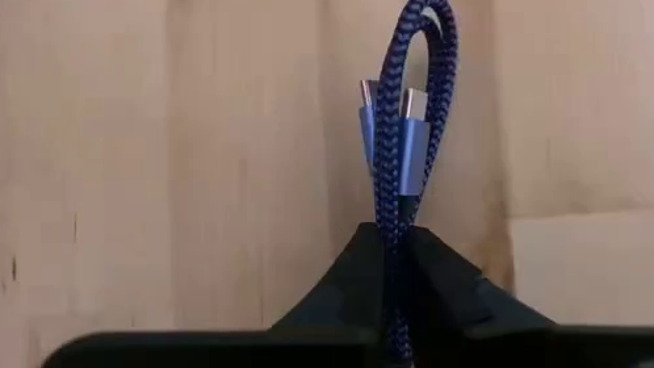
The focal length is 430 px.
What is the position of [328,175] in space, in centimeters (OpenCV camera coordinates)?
(0.1, -0.2, 11.7)

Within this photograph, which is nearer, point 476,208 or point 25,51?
point 476,208

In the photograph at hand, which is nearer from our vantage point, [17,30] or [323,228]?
[323,228]

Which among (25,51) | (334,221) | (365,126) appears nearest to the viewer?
(365,126)

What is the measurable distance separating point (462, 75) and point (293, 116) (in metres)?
0.048

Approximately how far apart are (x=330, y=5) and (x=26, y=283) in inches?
4.77

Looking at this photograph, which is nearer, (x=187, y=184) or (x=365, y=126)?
(x=365, y=126)

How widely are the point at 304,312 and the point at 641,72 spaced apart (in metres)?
0.104

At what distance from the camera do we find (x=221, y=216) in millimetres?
122

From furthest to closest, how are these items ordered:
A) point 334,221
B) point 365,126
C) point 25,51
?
point 25,51 > point 334,221 > point 365,126

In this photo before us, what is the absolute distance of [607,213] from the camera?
103 mm

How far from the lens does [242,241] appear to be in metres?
0.121

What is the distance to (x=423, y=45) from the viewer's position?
4.41 inches

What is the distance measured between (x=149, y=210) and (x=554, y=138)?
0.373ft

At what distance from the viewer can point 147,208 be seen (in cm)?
12.7

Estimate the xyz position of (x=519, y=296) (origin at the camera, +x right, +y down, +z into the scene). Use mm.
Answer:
(49, 28, 106)

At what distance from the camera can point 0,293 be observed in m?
0.134

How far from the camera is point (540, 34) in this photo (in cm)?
10.8

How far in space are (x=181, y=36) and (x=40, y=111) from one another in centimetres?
5.1

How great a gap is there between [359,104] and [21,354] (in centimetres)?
12.2

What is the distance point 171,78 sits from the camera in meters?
0.128

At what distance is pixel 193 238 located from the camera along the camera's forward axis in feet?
0.405

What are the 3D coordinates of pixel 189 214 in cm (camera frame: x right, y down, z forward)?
(-3.9, 0.9, 12.4)
